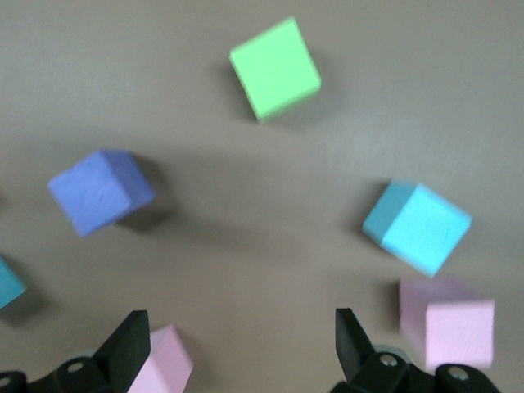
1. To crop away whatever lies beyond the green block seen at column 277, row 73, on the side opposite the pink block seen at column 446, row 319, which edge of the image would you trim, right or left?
left
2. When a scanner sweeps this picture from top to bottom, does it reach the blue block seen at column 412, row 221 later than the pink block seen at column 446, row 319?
no
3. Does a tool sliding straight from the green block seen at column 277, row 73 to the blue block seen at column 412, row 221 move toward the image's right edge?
yes
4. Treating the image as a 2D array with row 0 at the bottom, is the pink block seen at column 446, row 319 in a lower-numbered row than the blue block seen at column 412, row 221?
yes
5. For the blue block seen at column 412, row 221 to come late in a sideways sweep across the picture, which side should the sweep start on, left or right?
left
